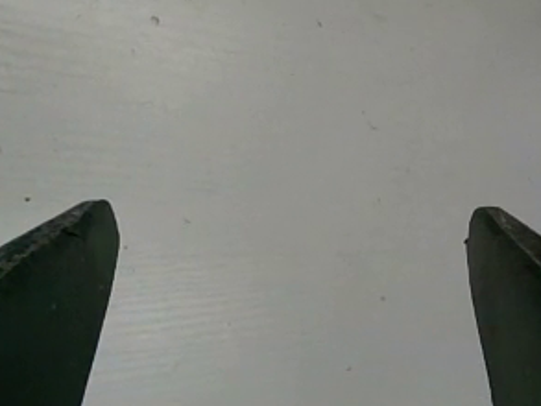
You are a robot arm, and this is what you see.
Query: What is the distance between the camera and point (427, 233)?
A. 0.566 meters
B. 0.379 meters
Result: B
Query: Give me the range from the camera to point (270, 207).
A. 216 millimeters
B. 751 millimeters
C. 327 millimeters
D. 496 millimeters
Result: C
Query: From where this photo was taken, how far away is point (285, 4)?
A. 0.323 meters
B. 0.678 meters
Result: A
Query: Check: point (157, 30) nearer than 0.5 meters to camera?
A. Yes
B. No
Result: A
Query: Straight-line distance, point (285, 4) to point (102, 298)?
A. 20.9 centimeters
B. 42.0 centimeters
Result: A
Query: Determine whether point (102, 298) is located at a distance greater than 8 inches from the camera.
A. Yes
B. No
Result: B
